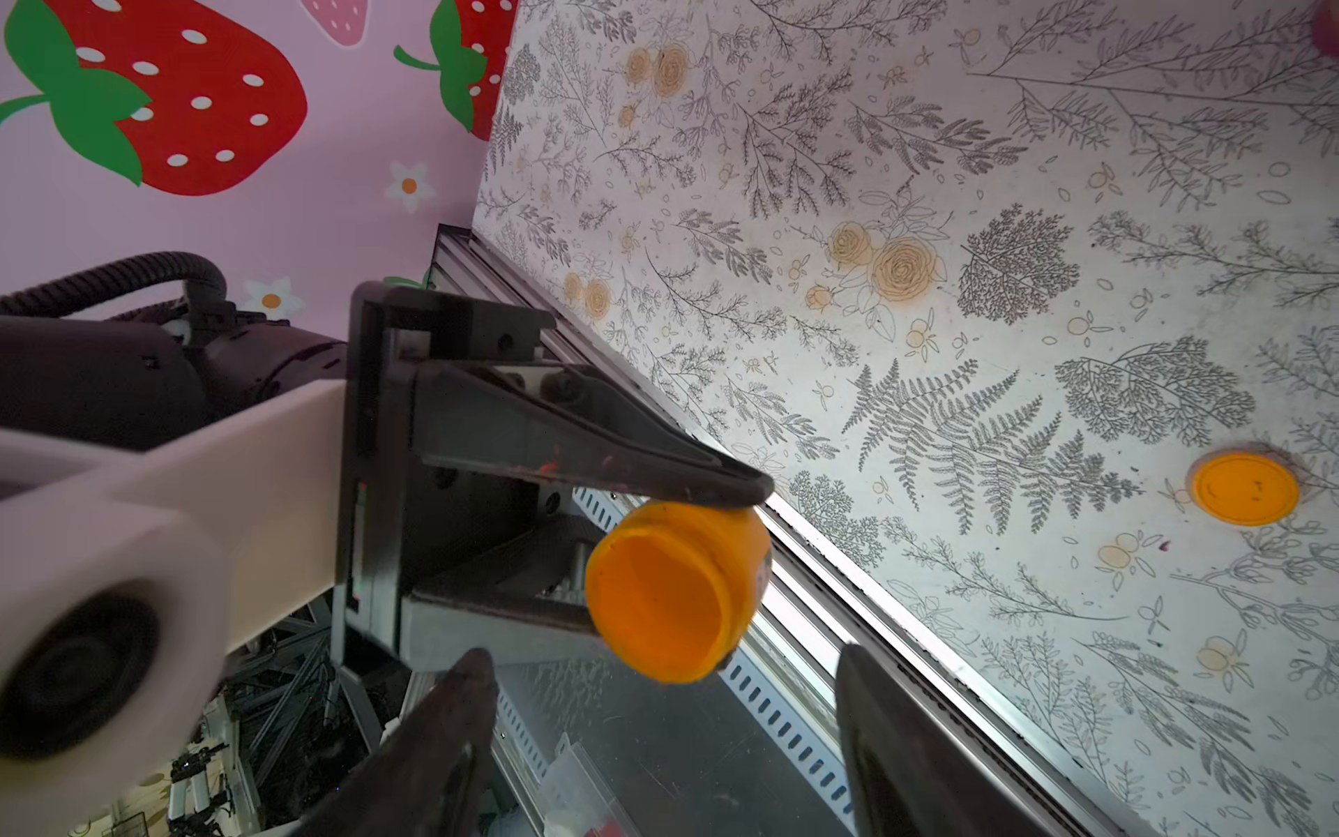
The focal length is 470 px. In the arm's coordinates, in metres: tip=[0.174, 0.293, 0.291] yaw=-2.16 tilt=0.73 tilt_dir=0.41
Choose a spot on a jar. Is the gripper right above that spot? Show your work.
Jar: pixel (674, 591)
Going straight down, the gripper lands at: (664, 678)
Gap right in the picture ≈ 0.003 m
Gap up in the picture ≈ 0.019 m
Picture right, in the arm's axes = (cos(yaw), sin(yaw)) = (cos(-2.16), sin(-2.16)) = (-0.556, -0.831)
Picture up, in the arm's axes = (-sin(yaw), cos(yaw)) = (0.831, -0.556)
Move = gap right × picture right + gap up × picture up = 0.003 × (-0.556, -0.831) + 0.019 × (0.831, -0.556) = (0.014, -0.013) m
Goal = tip + move = (0.174, 0.293) + (0.014, -0.013) = (0.188, 0.280) m
Distance to move = √(0.014² + (-0.013)²) = 0.019 m
Lined up (within 0.02 m)? 0.019 < 0.02, so yes
